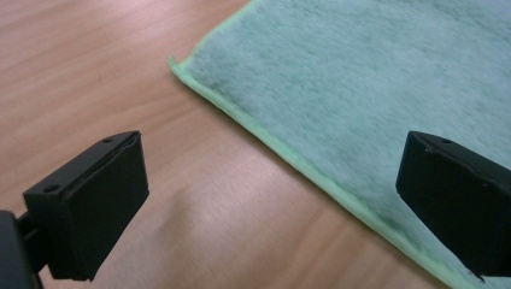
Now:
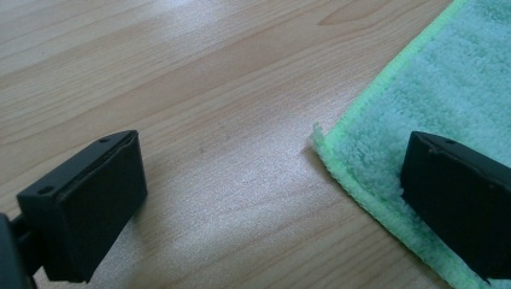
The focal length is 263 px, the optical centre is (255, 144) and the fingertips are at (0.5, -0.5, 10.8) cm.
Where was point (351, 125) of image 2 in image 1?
[201, 51]
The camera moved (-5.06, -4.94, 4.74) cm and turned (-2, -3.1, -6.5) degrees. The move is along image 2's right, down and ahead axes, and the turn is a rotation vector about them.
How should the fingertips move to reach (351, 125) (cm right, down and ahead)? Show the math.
Match in image 1: (201, 51)
Lens distortion: small
Without the rotation = (201, 51) rotated by (2, 3.1, 6.5) degrees = (226, 37)
Shift in x = 226 - 351 = -125 px
Pixels from centre = 226 - 255 = -29 px
Depth = (focal length * move right - pixels from centre * move ahead) / shift = (263 * (-5.06) - (-29) * 4.74) / (-125) = (-1330.78 - (-137.46)) / (-125) = -1193.32 / (-125) = 9.5 cm
Right of the camera = (x - centre x) * depth / focal length = (351 - 255) * 9.5 / 263 = 3.5 cm
Down from the camera = (y - centre y) * depth / focal length = (125 - 144) * 9.5 / 263 = -0.7 cm
From the fingertips = (right, down, depth) - fingertips = (3.5, -0.7, 9.5) - (0.5, -0.5, 10.8) = (3.0, -0.2, -1.3) cm
Between the fingers? maybe
